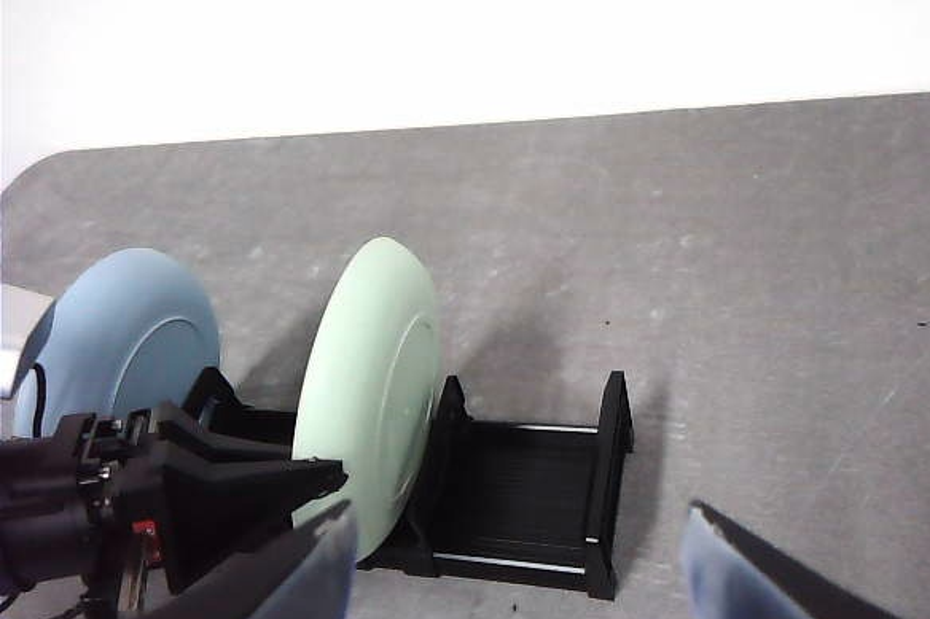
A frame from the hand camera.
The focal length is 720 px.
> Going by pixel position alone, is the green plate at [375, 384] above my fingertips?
Yes.
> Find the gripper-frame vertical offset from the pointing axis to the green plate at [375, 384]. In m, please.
0.060 m down.
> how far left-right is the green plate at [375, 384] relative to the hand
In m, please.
0.073 m left.
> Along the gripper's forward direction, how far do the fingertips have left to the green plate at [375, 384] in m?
0.220 m.
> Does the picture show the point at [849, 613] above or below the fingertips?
Below.
